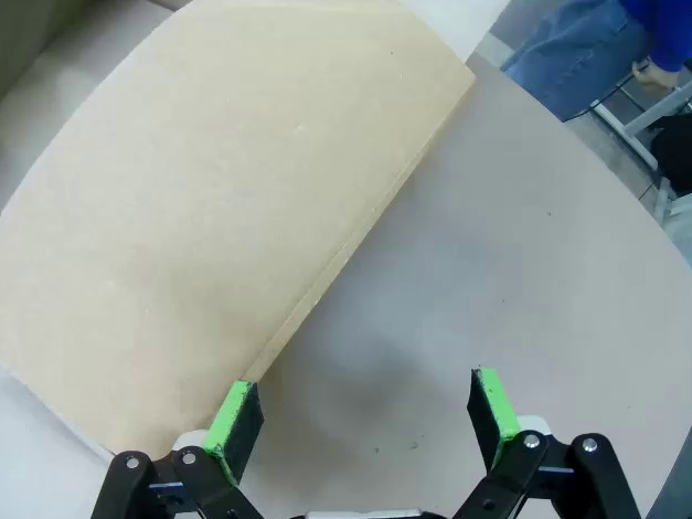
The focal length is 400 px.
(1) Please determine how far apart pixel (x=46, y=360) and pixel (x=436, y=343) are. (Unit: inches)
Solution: 9.0 inches
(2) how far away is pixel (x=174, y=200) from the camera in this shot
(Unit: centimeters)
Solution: 13.3 centimeters
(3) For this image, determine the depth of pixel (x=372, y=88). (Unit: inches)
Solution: 6.3 inches
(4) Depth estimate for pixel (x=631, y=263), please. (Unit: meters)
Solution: 0.299 meters
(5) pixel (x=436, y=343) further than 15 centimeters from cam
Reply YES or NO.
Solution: YES
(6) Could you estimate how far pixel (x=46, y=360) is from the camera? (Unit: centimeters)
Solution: 11.6 centimeters
